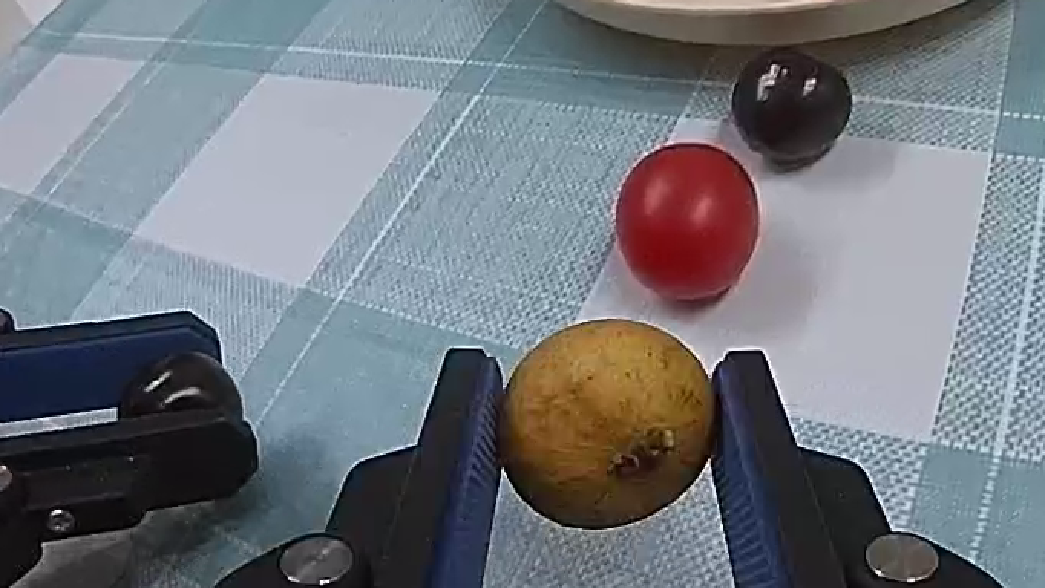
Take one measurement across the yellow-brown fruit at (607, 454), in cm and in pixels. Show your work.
Real span ≈ 2.6 cm
Edges: (607, 319), (607, 529)
Apparent span = 529 − 319 = 210 px
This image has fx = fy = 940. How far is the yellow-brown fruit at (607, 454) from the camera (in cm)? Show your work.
Depth = focal length × real span / apparent span = 940 × 2.6 / 210 = 11.6 cm
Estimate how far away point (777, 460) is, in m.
0.097
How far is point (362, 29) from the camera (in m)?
0.303
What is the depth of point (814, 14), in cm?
20.7
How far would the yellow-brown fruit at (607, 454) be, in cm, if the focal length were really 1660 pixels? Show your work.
Depth = focal length × real span / apparent span = 1660 × 2.6 / 210 = 20.6 cm
